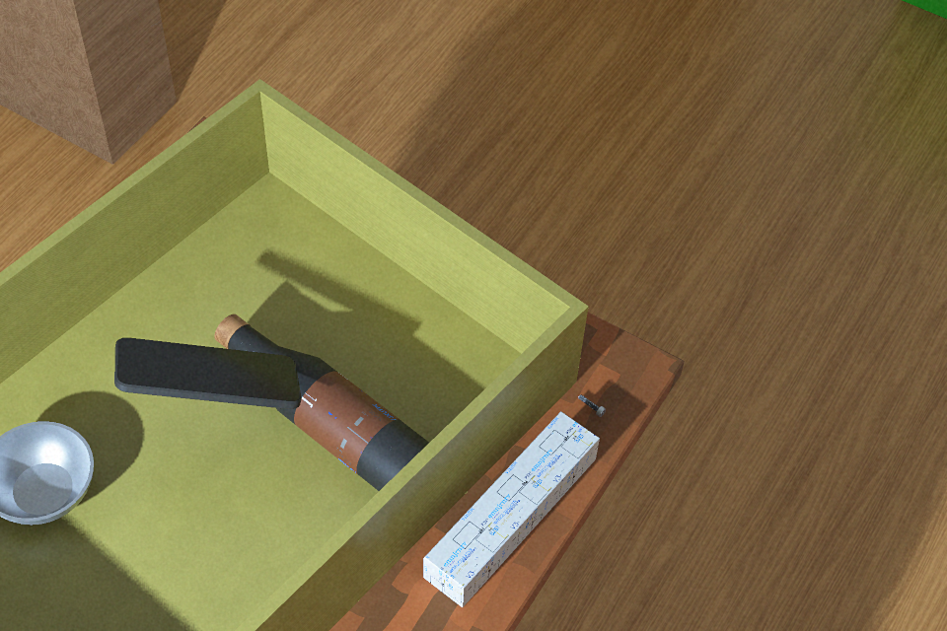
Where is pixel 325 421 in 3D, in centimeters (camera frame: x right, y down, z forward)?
(-12.8, 9.1, 131.9)

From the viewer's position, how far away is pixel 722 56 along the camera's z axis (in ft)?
9.41

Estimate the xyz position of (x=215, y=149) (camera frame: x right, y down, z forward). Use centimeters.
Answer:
(-24.4, -15.7, 145.0)

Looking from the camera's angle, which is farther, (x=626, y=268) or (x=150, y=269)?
(x=626, y=268)

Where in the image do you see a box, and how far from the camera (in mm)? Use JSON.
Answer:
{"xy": [510, 509], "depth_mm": 1293}

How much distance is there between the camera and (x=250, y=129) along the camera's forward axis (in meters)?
1.48

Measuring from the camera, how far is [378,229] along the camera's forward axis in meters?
1.47

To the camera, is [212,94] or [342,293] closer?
[342,293]

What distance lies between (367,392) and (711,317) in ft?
4.01

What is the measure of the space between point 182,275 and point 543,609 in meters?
0.95

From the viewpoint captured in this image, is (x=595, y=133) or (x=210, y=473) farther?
(x=595, y=133)

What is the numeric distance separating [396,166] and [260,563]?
146.9 cm

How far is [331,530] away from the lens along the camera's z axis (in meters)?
1.32

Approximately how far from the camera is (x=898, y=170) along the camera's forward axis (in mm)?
2719

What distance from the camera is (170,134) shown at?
106.81 inches

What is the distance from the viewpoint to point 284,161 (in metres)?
1.51

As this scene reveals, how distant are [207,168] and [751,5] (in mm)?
1751

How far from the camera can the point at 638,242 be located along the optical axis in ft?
8.55

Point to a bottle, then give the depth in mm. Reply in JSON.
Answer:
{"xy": [335, 410], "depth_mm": 1318}
